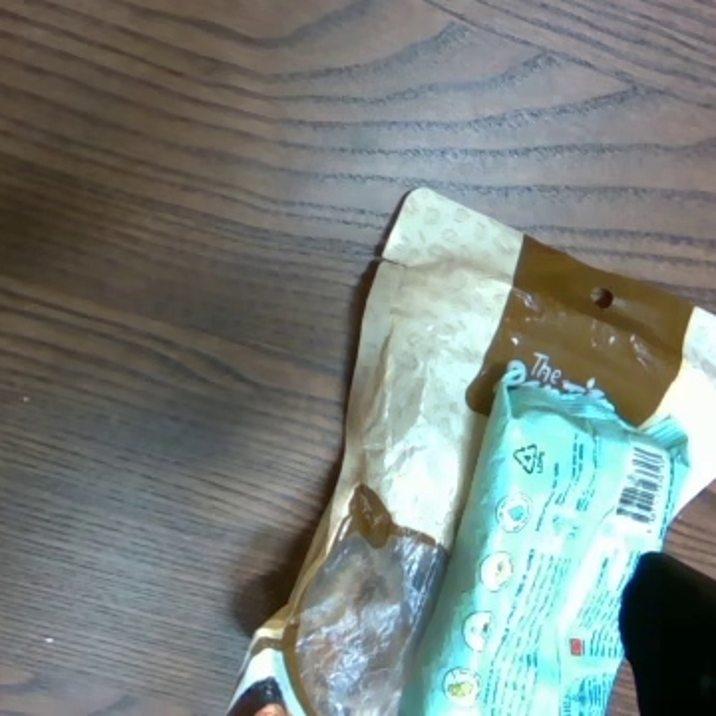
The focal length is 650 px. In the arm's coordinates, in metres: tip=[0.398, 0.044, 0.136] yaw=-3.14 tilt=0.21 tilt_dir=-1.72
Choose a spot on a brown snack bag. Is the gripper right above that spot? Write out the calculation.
Brown snack bag: at (492, 309)
Going straight down, the gripper lands at: (267, 354)
Error right in the image ~ 0.074 m
Error up in the image ~ 0.020 m
Image right, in the arm's axes = (cos(yaw), sin(yaw)) = (cos(-3.14), sin(-3.14)) = (-1.000, -0.002)
Image up, in the arm's axes = (-sin(yaw), cos(yaw)) = (0.002, -1.000)
Move = error right * image right + error up * image up = 0.074 * (-1.000, -0.002) + 0.020 * (0.002, -1.000) = (-0.074, -0.020) m
Goal = tip + move = (0.398, 0.044) + (-0.074, -0.020) = (0.324, 0.024) m
Length of the move = sqrt((-0.074)**2 + (-0.020)**2) = 0.077 m
Lined up (within 0.02 m)? 0.077 >= 0.02, so no
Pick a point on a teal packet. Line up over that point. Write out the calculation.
Teal packet: at (581, 476)
Going straight down, the gripper lands at: (267, 354)
Error right in the image ~ 0.100 m
Error up in the image ~ -0.030 m
Image right, in the arm's axes = (cos(yaw), sin(yaw)) = (cos(-3.14), sin(-3.14)) = (-1.000, -0.002)
Image up, in the arm's axes = (-sin(yaw), cos(yaw)) = (0.002, -1.000)
Move = error right * image right + error up * image up = 0.100 * (-1.000, -0.002) + (-0.030) * (0.002, -1.000) = (-0.100, 0.030) m
Goal = tip + move = (0.398, 0.044) + (-0.100, 0.030) = (0.298, 0.074) m
Length of the move = sqrt((-0.100)**2 + 0.030**2) = 0.104 m
Lined up to begin with (within 0.02 m)? 0.104 >= 0.02, so no
